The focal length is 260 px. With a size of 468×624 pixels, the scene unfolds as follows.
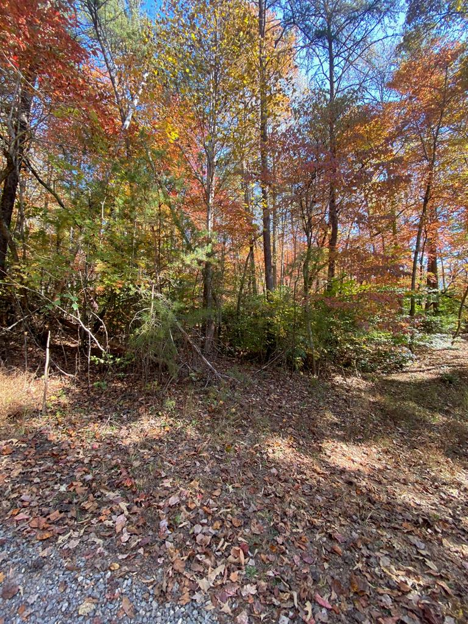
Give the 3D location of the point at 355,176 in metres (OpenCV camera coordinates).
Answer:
(2.75, -3.07, 5.92)

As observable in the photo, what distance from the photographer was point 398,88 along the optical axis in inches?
305

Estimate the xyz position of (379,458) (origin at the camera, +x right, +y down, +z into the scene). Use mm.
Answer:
(2252, 2262, 4039)

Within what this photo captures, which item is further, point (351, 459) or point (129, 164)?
point (129, 164)

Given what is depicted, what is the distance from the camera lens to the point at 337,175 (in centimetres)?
576

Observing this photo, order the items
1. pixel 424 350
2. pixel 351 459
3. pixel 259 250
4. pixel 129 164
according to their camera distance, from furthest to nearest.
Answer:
pixel 259 250
pixel 424 350
pixel 129 164
pixel 351 459

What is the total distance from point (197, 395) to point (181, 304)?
5.82 feet

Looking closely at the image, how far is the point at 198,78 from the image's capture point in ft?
19.1

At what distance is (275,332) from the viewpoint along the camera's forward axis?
6672 mm

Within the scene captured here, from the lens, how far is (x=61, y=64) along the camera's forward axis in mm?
5082

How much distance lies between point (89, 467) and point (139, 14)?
10497 millimetres

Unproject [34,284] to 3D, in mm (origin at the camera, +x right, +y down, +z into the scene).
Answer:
(-3167, -440, 4152)

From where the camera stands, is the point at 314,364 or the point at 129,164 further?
the point at 314,364

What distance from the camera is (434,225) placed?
28.7ft

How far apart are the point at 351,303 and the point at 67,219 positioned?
5982mm

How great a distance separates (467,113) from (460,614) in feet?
34.6

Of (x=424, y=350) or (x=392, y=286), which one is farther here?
(x=424, y=350)

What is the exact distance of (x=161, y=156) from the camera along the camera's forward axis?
16.3ft

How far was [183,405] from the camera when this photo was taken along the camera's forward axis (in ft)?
15.3

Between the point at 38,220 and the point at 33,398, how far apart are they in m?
3.05

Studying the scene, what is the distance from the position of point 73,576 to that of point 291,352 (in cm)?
558

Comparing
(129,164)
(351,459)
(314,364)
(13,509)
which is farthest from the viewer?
(314,364)

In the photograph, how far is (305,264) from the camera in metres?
6.32
